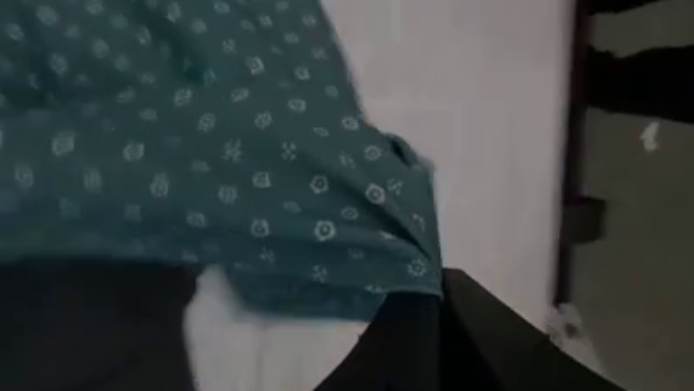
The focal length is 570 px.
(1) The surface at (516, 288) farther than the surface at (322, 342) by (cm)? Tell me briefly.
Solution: The difference in camera distance, the surface at (516, 288) minus the surface at (322, 342), is 5.3 centimetres.
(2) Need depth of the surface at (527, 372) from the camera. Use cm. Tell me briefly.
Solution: The camera sees the surface at (527, 372) at a depth of 6.3 centimetres.
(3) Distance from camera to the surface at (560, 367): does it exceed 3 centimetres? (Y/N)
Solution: Y.
